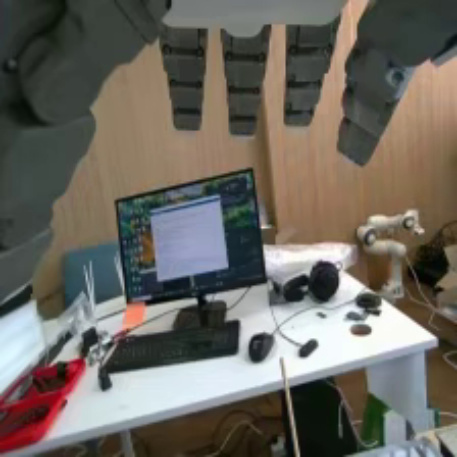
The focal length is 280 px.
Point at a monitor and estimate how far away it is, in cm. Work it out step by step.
Pixel: (190, 239)
Endpoints: (122, 248), (259, 230)
Apparent span = √((259 − 122)² + (248 − 230)²) = 138 px
Actual span ≈ 53.5 cm
Distance = focal length × actual span / apparent span = 280 × 53.5 / 138 = 108.6 cm
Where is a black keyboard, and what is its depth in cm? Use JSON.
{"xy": [174, 347], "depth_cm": 90.9}
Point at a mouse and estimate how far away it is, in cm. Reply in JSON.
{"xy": [262, 347], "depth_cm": 79.1}
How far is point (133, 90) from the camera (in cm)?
271.0
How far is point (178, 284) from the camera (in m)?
1.06
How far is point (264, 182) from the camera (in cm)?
286.7
